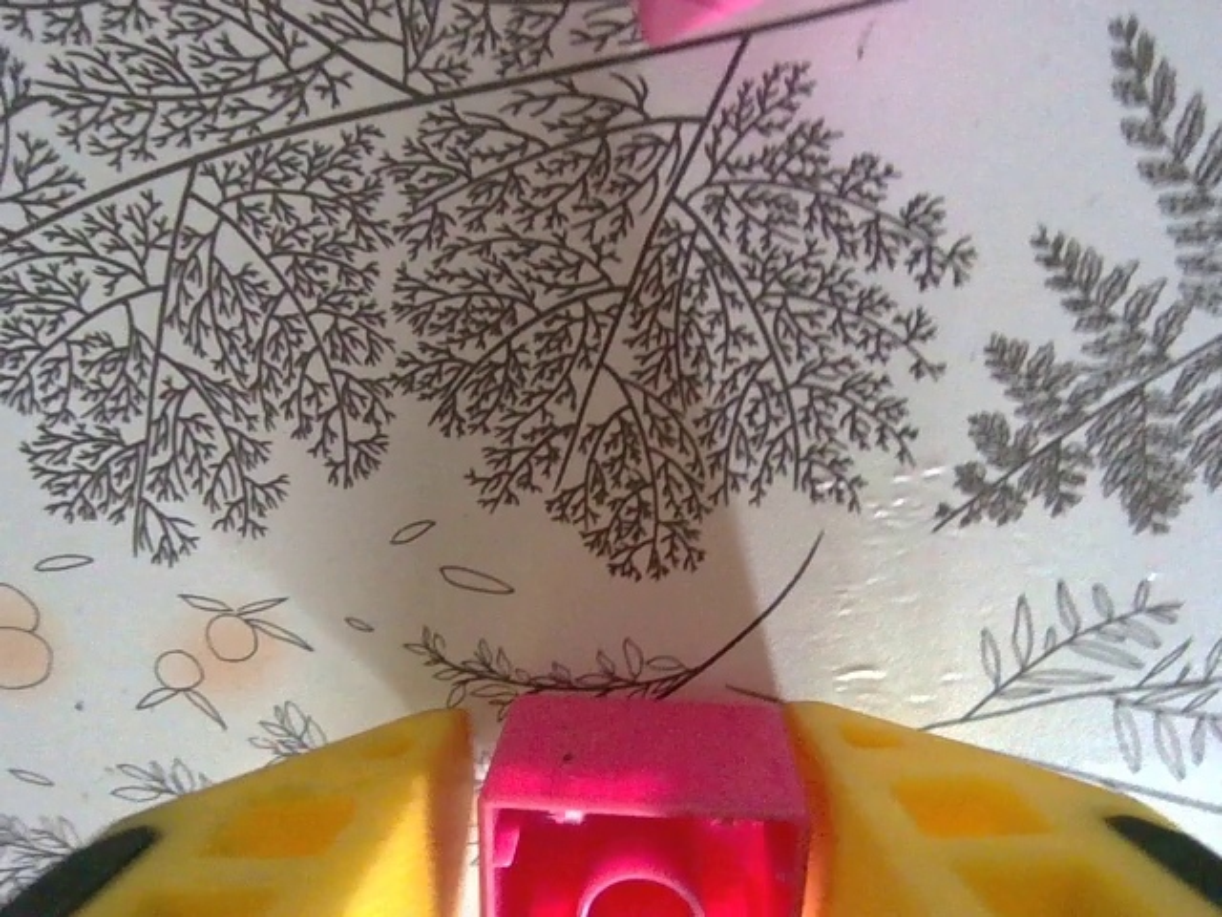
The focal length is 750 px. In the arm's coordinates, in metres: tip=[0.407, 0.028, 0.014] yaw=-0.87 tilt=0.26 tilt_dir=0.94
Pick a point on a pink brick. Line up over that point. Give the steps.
Pink brick: at (640, 812)
Spot straight below the gripper: (626, 742)
Gap right in the picture ≈ 0.002 m
Gap up in the picture ≈ 0.002 m
Picture right, in the arm's axes = (cos(yaw), sin(yaw)) = (cos(-0.87), sin(-0.87)) = (0.645, -0.764)
Picture up, in the arm's axes = (-sin(yaw), cos(yaw)) = (0.764, 0.645)
Move = gap right · picture right + gap up · picture up = 0.002 · (0.645, -0.764) + 0.002 · (0.764, 0.645) = (0.003, 0.000) m
Goal = tip + move = (0.407, 0.028) + (0.003, 0.000) = (0.410, 0.028) m
Distance to move = √(0.003² + 0.000²) = 0.003 m
Lined up already (within 0.02 m)? 0.003 < 0.02, so yes
